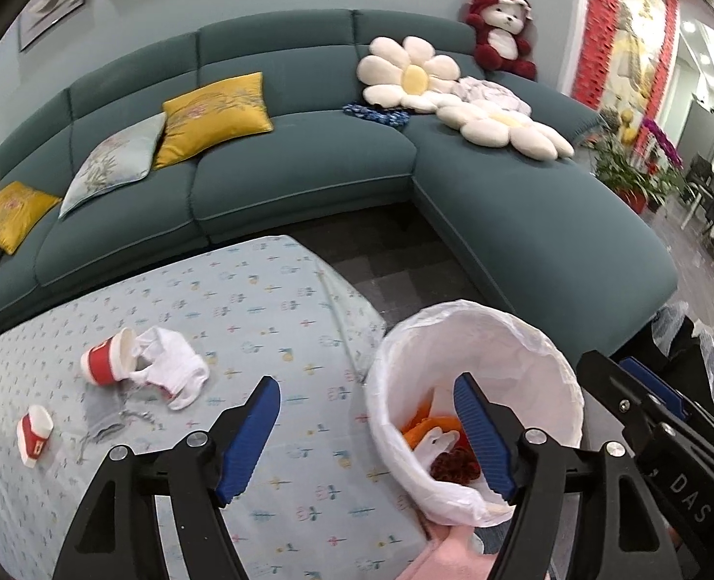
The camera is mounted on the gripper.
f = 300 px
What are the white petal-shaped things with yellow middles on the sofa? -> They are flower-shaped cushions.
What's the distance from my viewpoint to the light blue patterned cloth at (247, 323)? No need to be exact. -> ~0.37m
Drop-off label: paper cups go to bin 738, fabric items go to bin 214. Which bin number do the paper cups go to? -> Paper cups go to bin 738.
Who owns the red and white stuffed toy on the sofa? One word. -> Unknown
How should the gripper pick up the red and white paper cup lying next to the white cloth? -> Grip lightly, don't crush it.
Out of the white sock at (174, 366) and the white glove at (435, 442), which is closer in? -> the white sock
